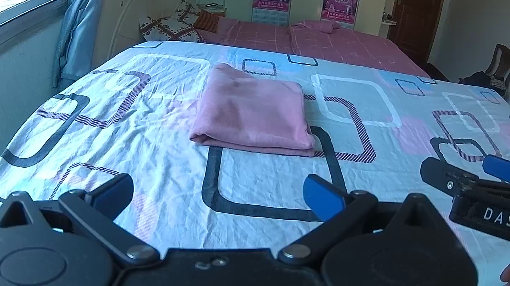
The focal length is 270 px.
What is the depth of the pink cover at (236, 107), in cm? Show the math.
Actual size ≈ 22.1 cm
Endpoints: (198, 102), (304, 116)
Size in the image = √((304 - 198)² + (116 - 102)²) = 107 px
Distance = focal length × actual size / size in the image = 270 × 22.1 / 107 = 55.8 cm
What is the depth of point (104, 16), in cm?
103.3
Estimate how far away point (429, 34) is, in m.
2.794
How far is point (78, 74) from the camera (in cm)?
91.9
